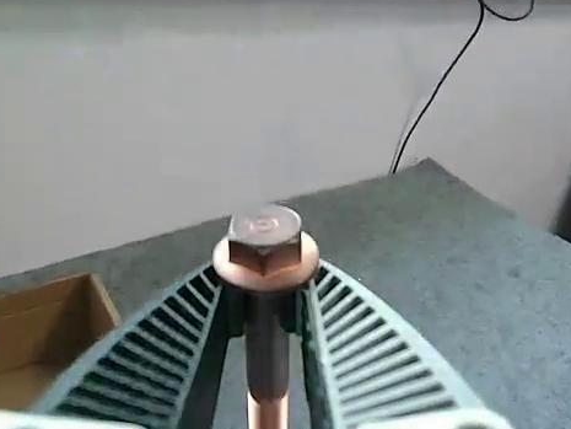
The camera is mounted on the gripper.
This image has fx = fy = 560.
How far from the camera would you say the surface at x=466, y=258 is (cm)? Roughly is fine. Digits only.
Answer:
62
How far away from the viewer does the surface at x=319, y=119 sit (cm)? Roughly is fine. Digits only.
Answer:
62
Nearer to camera: the surface at x=496, y=278, or the surface at x=23, y=307?
Answer:
surface at x=23, y=307
